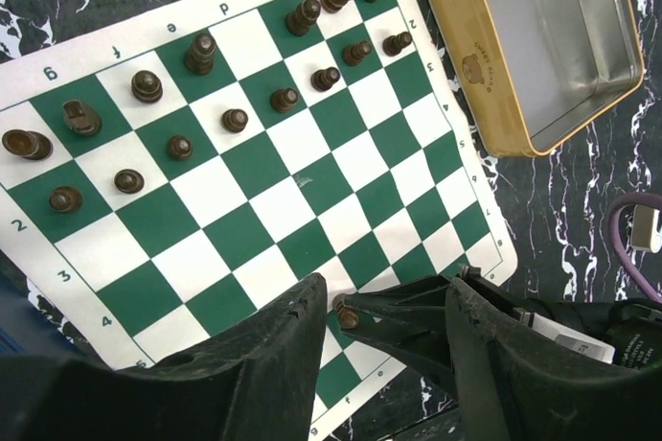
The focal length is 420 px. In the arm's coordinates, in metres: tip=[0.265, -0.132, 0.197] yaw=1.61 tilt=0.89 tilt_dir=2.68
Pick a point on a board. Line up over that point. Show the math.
Board: at (340, 192)
Where the gripper would land: (262, 230)
Offset right in the image ≈ 0.062 m
Offset up in the image ≈ 0.027 m
Image right, in the arm's axes = (cos(yaw), sin(yaw)) = (cos(1.61), sin(1.61)) = (-0.039, 0.999)
Image up, in the arm's axes = (-sin(yaw), cos(yaw)) = (-0.999, -0.039)
Move = offset right × image right + offset up × image up = 0.062 × (-0.039, 0.999) + 0.027 × (-0.999, -0.039) = (-0.029, 0.061) m
Goal = tip + move = (0.265, -0.132) + (-0.029, 0.061) = (0.236, -0.071) m
Length of the move = √((-0.029)² + 0.061²) = 0.068 m
Lined up before moving (within 0.02 m)? 0.068 ≥ 0.02, so no
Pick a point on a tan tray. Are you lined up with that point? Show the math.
Tan tray: at (546, 53)
Where the gripper would land: (262, 230)
Offset right in the image ≈ 0.290 m
Offset up in the image ≈ 0.165 m
Image right, in the arm's axes = (cos(yaw), sin(yaw)) = (cos(1.61), sin(1.61)) = (-0.039, 0.999)
Image up, in the arm's axes = (-sin(yaw), cos(yaw)) = (-0.999, -0.039)
Move = offset right × image right + offset up × image up = 0.290 × (-0.039, 0.999) + 0.165 × (-0.999, -0.039) = (-0.176, 0.283) m
Goal = tip + move = (0.265, -0.132) + (-0.176, 0.283) = (0.089, 0.151) m
Length of the move = √((-0.176)² + 0.283²) = 0.333 m
Lined up (within 0.02 m)? 0.333 ≥ 0.02, so no
